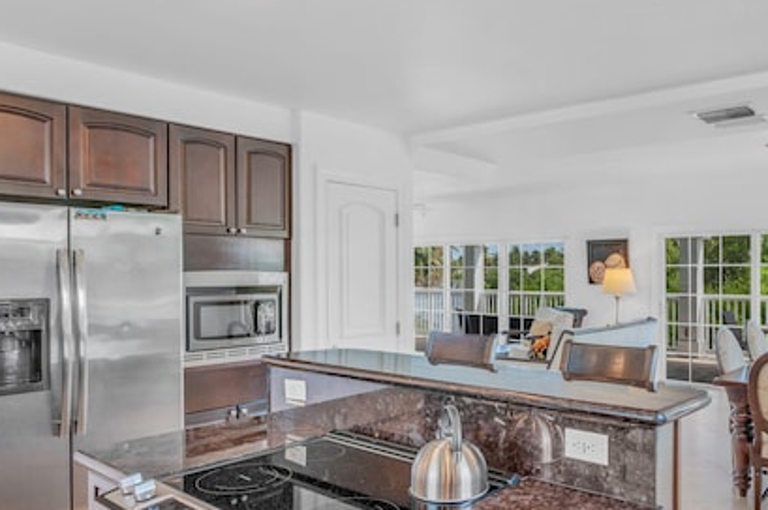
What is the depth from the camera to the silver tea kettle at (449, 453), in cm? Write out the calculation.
Edge pixels: (448, 403), (448, 505)
Real size parallel to the image plane ~ 24.6 cm
Size in the image = 505 - 403 = 102 px
Focal length ~ 670 px
Depth = focal length * real size / size in the image = 670 * 24.6 / 102 = 161.6 cm
